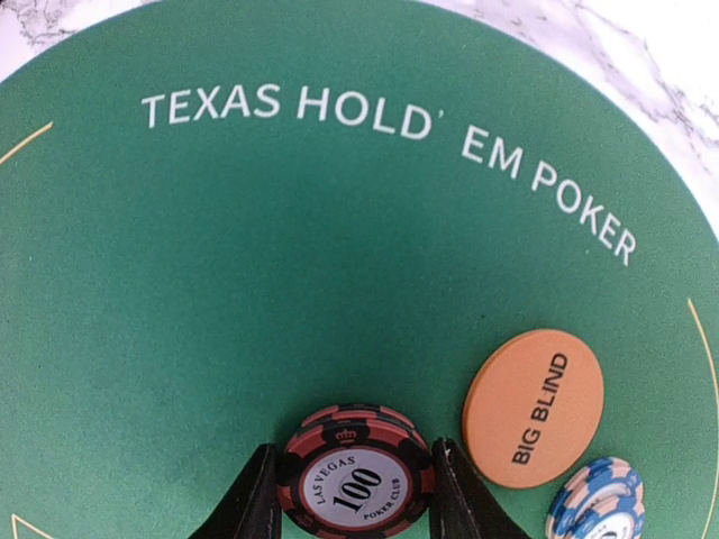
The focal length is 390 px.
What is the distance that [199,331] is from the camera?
0.315 ft

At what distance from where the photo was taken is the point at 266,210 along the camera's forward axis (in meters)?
0.10

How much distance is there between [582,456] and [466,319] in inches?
2.62

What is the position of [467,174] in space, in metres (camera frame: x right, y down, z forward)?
(0.033, -0.026, 0.105)

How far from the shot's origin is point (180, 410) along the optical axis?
0.308ft

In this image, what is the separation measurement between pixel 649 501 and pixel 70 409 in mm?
212

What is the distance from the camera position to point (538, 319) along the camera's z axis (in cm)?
10.4

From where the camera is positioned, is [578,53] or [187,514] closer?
[187,514]

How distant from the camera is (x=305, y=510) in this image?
6.4 centimetres

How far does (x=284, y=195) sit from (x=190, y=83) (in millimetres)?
48

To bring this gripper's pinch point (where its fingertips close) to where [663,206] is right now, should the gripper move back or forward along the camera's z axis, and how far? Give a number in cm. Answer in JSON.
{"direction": "forward", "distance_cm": 1.8}

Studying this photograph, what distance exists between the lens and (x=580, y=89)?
112mm

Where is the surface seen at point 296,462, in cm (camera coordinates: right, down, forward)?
(-1.3, 4.6, 8.3)

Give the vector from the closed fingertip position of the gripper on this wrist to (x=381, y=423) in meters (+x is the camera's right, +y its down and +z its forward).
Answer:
(0.006, -0.015, -0.008)

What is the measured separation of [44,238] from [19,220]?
14 millimetres

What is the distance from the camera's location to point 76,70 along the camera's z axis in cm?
9.8

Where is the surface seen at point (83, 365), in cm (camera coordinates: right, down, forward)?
(-7.8, 2.9, 9.2)

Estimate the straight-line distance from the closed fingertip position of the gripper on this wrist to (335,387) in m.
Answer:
0.02

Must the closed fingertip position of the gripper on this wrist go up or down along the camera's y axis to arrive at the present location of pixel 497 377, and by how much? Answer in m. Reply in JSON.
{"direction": "up", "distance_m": 0.021}

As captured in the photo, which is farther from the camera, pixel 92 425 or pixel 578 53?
pixel 578 53

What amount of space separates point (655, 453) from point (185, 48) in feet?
0.72

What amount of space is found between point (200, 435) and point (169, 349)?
0.082ft

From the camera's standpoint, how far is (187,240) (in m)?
0.10

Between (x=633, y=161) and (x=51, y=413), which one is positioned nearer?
(x=51, y=413)

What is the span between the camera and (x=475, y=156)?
106mm
